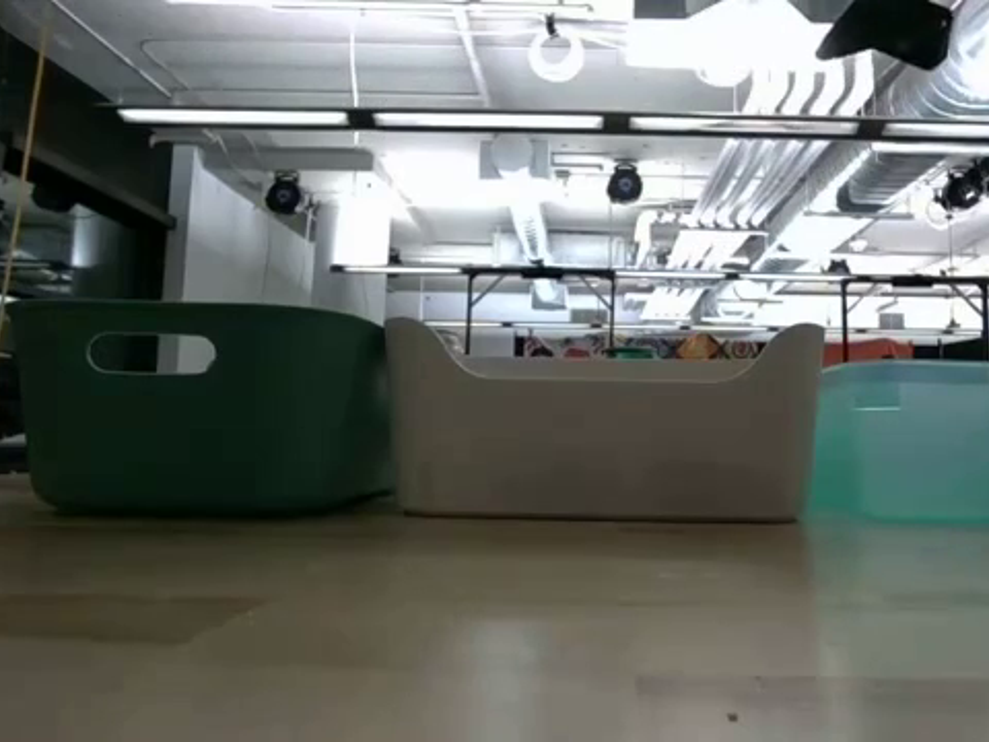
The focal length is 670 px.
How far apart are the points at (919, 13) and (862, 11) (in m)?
0.033
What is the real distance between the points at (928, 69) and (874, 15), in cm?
7.1
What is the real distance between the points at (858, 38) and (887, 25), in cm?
1.9
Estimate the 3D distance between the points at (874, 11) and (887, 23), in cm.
1.4
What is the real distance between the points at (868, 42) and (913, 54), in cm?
7.6
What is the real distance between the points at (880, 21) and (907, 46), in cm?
7.2
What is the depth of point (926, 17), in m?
0.410
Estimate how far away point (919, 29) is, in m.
0.416
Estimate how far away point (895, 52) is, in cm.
46.5
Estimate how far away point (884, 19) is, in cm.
40.6
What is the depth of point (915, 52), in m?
0.461
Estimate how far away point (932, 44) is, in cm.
43.5
